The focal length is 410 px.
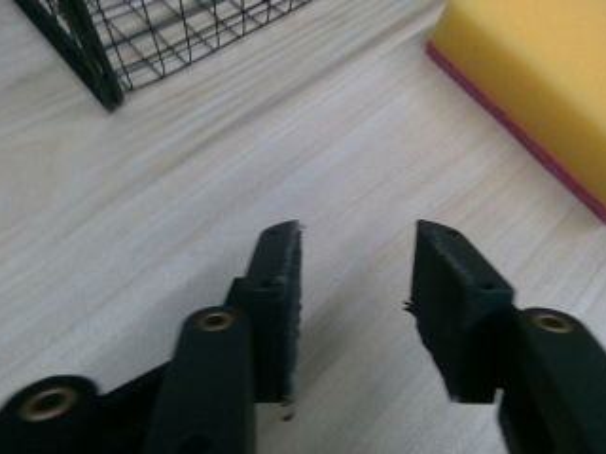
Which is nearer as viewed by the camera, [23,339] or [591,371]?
[591,371]

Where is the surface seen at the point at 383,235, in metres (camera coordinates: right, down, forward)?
(0.030, 0.003, 0.150)

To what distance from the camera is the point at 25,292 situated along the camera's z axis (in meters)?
0.133

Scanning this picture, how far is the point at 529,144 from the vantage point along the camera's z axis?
0.549ft

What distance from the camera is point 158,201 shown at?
14.9 centimetres

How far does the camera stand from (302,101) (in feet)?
0.562

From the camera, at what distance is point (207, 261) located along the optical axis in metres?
0.141

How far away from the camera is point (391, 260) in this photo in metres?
0.146

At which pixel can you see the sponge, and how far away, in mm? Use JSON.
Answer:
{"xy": [584, 89], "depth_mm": 144}

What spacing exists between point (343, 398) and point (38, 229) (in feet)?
0.377

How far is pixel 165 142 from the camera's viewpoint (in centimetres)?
15.8

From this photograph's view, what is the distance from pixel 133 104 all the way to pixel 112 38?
29 millimetres

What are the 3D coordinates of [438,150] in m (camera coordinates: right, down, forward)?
(0.056, -0.032, 0.167)

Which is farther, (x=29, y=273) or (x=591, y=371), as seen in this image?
(x=29, y=273)

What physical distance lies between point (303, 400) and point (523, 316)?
0.261ft

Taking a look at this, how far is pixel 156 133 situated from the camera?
160 mm

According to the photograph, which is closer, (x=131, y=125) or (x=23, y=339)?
(x=23, y=339)

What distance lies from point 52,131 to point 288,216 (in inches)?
3.71
